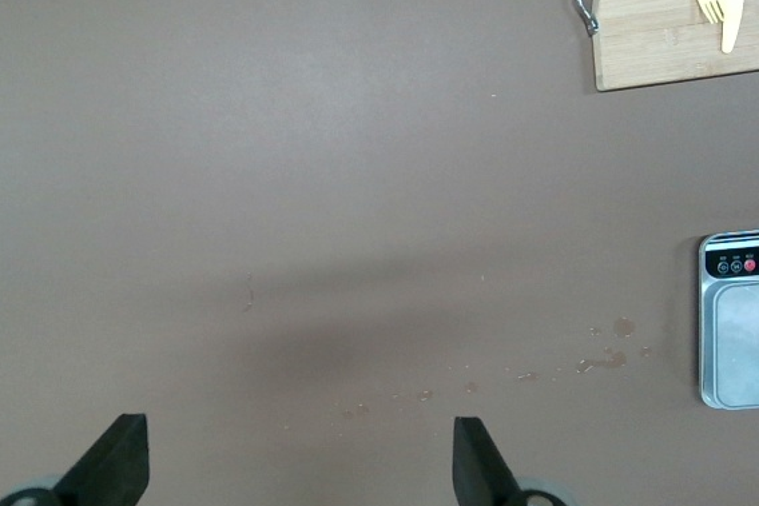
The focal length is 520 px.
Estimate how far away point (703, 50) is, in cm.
54.2
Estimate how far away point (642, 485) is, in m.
0.619
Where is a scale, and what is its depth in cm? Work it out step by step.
Position in the image: (727, 254)
Endpoints: (728, 232), (728, 409)
Apparent size = 409 - 232 = 177 px
Physical size ≈ 19.7 cm
Distance from the camera = focal length · physical size / apparent size = 520 · 19.7 / 177 = 57.9 cm
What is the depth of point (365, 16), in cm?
54.7
